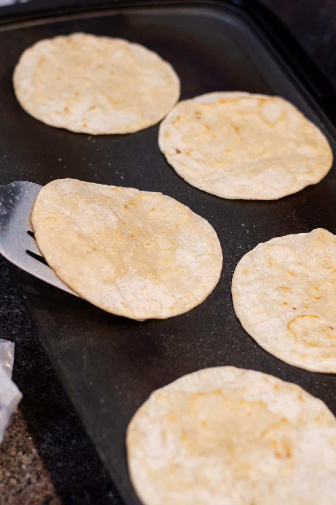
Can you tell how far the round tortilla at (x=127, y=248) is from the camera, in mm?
572 mm
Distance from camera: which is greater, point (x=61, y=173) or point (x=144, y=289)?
point (x=61, y=173)
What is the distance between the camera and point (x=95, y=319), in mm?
551 mm
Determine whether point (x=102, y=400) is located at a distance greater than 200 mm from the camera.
yep
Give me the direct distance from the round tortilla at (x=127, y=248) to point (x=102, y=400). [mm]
118 mm
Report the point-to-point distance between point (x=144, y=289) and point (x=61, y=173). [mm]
147 mm
